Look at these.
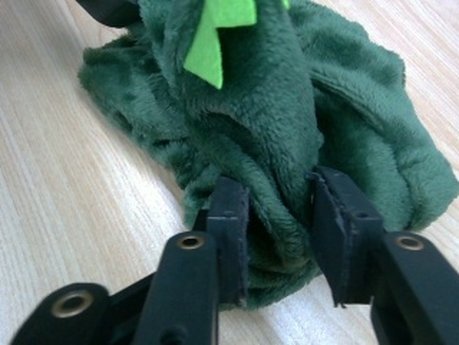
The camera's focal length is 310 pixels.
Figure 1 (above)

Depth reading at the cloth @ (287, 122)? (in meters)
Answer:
0.09 m
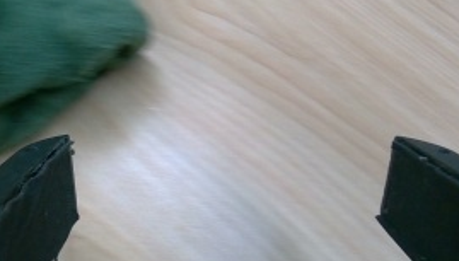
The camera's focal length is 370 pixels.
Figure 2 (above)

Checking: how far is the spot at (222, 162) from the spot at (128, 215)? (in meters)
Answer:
0.04 m
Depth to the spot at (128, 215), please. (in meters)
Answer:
0.14 m
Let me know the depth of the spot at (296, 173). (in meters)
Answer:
0.16 m
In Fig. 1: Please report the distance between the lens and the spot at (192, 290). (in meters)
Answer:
0.06 m
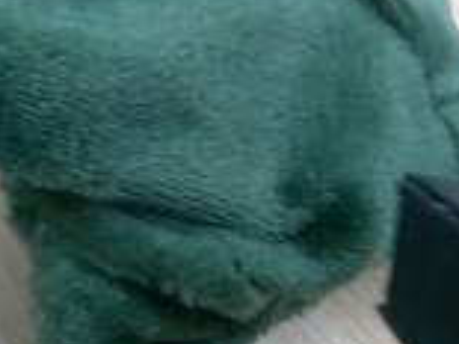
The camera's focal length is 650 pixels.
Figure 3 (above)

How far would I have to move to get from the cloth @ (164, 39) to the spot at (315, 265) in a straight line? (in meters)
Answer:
0.04 m
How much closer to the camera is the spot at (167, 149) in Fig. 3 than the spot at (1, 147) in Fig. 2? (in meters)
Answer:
0.04 m
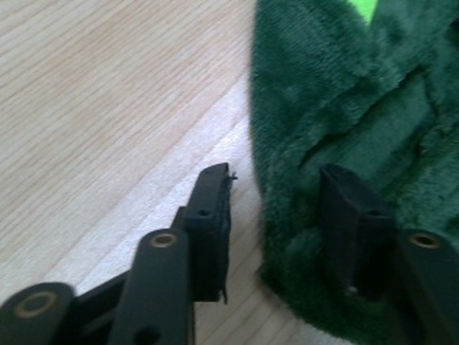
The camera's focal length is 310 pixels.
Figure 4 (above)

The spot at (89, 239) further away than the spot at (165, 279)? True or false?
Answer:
true
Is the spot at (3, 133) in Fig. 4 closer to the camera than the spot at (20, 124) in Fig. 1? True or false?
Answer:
true
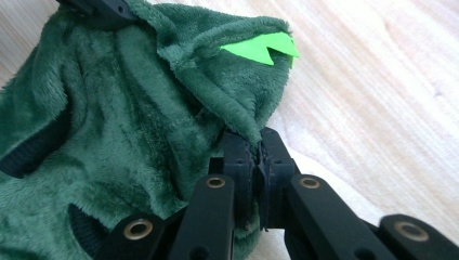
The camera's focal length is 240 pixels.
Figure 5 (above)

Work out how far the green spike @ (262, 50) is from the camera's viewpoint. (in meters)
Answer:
0.10 m
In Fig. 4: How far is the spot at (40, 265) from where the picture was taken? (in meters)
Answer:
0.11 m
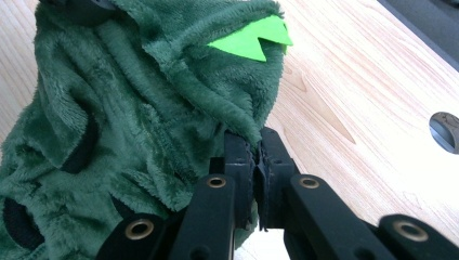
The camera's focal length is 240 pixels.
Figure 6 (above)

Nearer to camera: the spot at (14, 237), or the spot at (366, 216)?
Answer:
the spot at (14, 237)
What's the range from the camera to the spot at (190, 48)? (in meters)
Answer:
0.09 m
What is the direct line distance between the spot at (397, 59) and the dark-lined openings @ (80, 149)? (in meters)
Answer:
0.34 m
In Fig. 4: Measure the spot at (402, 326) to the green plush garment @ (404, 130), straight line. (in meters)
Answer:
0.06 m
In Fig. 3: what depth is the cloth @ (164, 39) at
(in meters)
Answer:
0.09 m
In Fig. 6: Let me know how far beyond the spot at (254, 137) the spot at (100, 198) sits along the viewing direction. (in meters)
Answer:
0.02 m
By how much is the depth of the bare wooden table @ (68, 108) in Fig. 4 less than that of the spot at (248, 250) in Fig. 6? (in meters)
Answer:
0.07 m
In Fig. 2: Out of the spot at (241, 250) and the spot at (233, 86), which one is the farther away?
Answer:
the spot at (233, 86)
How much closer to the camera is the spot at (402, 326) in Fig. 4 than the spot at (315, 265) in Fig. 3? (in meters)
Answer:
0.04 m
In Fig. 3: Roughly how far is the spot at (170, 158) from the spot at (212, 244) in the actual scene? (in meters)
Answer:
0.02 m
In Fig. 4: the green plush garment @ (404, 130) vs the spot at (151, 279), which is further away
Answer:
the green plush garment @ (404, 130)
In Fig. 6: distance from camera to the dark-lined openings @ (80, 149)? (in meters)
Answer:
0.11 m
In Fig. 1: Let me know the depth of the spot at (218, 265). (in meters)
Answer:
0.07 m
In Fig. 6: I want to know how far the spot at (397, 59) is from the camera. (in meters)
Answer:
0.29 m
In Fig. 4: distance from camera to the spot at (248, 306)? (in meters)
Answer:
0.11 m
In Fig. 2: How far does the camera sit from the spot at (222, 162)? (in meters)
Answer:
0.16 m
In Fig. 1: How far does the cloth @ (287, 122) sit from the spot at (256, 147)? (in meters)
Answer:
0.01 m
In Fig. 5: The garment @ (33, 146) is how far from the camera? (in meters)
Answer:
0.09 m
